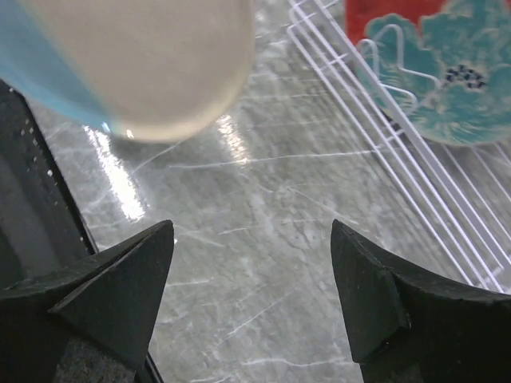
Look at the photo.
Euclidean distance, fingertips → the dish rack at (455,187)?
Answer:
That's about 33.6 centimeters.
